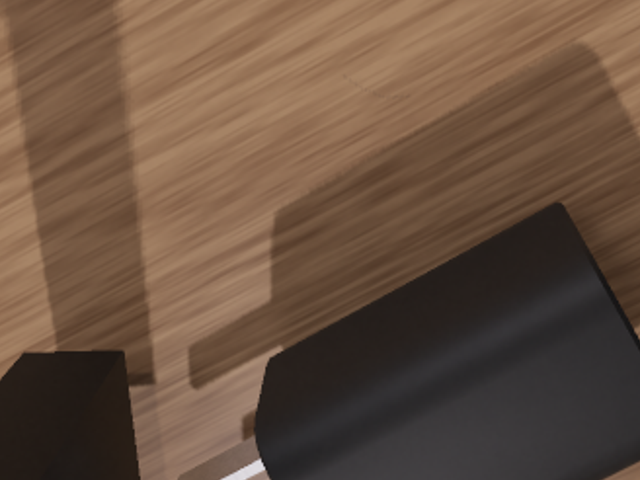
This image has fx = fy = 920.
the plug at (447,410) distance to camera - 100 millimetres.
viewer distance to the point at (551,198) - 116 millimetres.
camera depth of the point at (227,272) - 123 millimetres.
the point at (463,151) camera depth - 114 millimetres.
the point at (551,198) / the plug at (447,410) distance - 33 millimetres.
